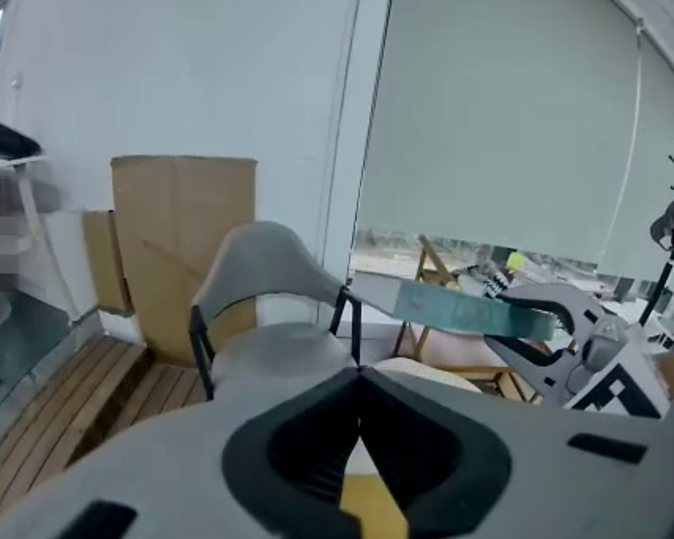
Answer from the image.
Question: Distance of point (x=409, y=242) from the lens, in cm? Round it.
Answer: approximately 121 cm

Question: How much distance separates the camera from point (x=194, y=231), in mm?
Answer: approximately 808 mm

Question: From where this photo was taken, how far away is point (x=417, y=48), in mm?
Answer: approximately 673 mm

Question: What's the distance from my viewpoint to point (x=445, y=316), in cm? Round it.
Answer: approximately 20 cm

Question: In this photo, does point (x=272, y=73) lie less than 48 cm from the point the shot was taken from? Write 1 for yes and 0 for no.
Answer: 0

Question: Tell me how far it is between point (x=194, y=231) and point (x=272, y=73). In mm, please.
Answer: approximately 616 mm

